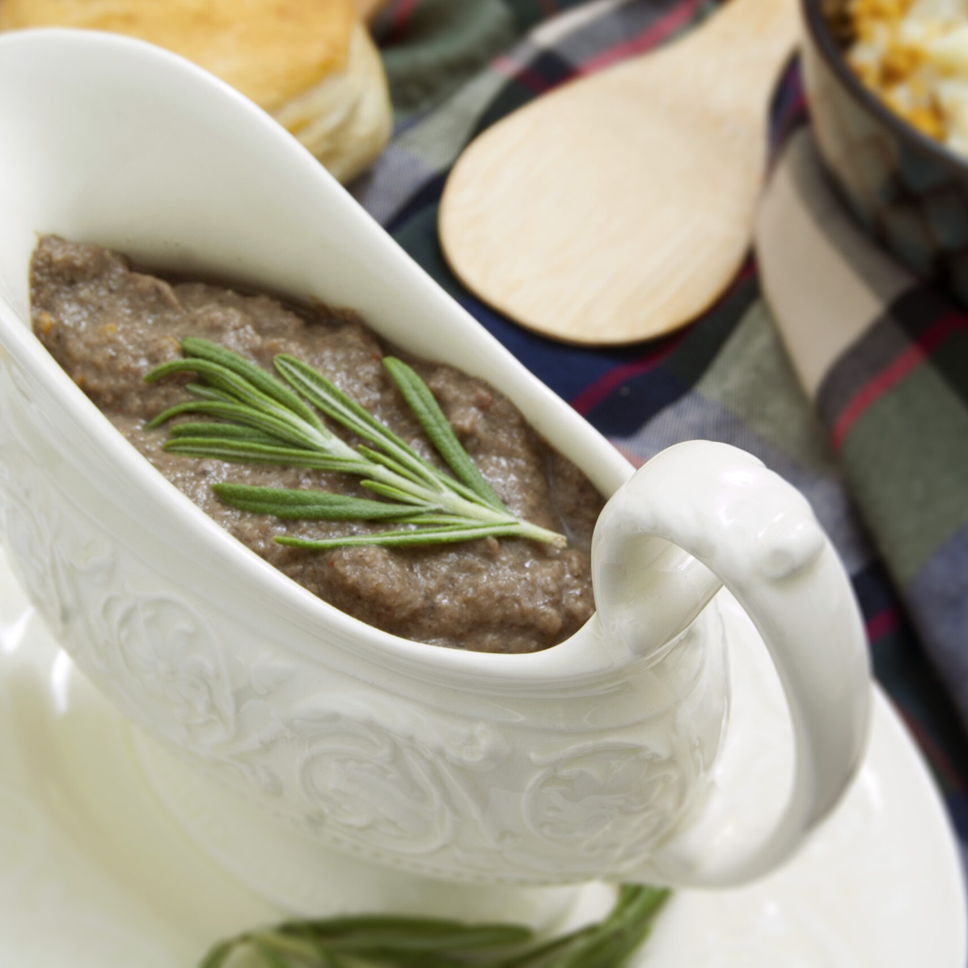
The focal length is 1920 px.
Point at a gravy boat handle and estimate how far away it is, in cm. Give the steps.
Position in the image: (784, 603)
Endpoints: (688, 442), (797, 846)
Apparent size = √((797 − 688)² + (846 − 442)²) = 418 px
Real size ≈ 5.8 cm
Distance from the camera = focal length × real size ÷ apparent size = 1920 × 5.8 ÷ 418 = 26.6 cm
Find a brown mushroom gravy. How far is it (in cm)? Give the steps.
Position in the image: (343, 350)
Endpoints: (34, 267), (591, 611)
Apparent size = √((591 − 34)² + (611 − 267)²) = 655 px
Real size ≈ 10.6 cm
Distance from the camera = focal length × real size ÷ apparent size = 1920 × 10.6 ÷ 655 = 31.1 cm
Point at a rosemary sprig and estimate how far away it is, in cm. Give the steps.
Position in the image: (315, 447)
Endpoints: (144, 377), (565, 543)
Apparent size = √((565 − 144)² + (543 − 377)²) = 453 px
Real size ≈ 7.2 cm
Distance from the camera = focal length × real size ÷ apparent size = 1920 × 7.2 ÷ 453 = 30.5 cm
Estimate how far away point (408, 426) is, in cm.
31.6
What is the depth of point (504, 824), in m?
0.31
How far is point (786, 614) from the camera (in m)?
0.26
